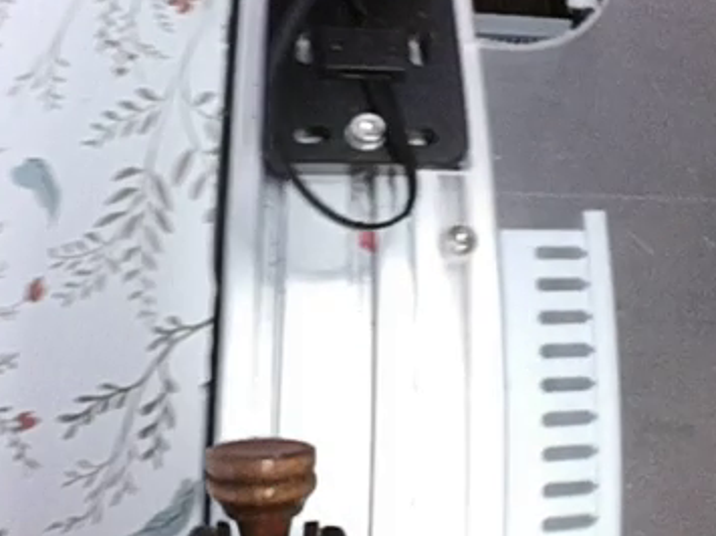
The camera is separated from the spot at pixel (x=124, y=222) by 21.9 centimetres.
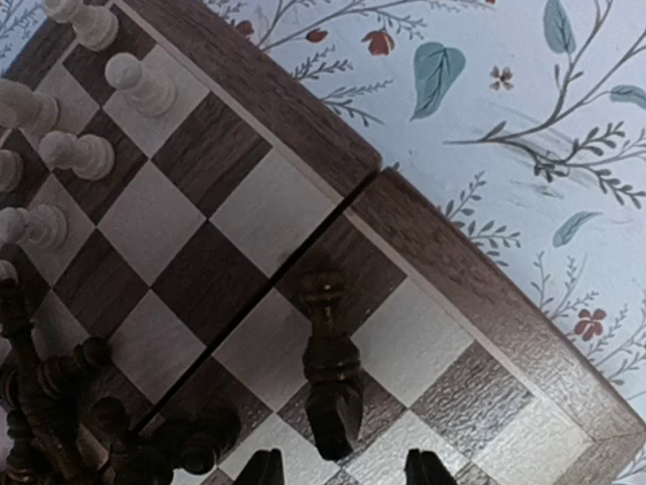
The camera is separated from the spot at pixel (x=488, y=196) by 16.1 centimetres.
